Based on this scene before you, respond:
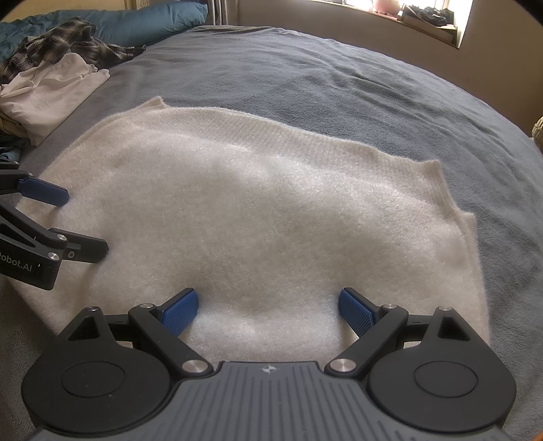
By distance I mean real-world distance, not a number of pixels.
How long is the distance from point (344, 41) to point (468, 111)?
109.9 cm

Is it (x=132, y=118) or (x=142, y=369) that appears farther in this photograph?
(x=132, y=118)

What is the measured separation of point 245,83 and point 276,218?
326 millimetres

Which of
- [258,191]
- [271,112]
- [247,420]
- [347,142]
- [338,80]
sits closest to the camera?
[247,420]

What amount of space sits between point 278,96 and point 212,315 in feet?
1.099

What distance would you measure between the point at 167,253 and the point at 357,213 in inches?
5.49

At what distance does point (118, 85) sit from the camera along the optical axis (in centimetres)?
40.5

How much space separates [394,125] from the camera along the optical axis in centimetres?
33.2

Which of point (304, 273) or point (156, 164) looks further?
point (156, 164)

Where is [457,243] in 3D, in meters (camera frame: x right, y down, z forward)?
(0.160, 0.008, 0.173)

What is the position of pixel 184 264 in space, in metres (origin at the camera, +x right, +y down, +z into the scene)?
(-0.055, 0.020, 0.157)

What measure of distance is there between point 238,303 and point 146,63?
2.129 ft

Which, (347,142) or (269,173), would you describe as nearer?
(269,173)

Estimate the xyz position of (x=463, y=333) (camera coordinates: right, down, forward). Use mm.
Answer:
(68, 36, 65)

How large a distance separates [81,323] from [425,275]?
20.2 centimetres

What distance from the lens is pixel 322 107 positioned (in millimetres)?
341

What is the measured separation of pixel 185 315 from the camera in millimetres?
125

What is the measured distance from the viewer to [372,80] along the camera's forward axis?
1.454 feet

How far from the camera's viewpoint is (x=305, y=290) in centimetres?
15.3

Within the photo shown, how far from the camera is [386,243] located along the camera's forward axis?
17.0cm

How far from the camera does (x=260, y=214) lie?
0.590 ft

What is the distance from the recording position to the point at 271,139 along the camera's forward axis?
24.9 centimetres

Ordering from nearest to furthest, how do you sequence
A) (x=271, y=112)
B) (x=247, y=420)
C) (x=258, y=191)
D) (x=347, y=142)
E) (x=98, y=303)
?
(x=247, y=420) → (x=98, y=303) → (x=258, y=191) → (x=347, y=142) → (x=271, y=112)
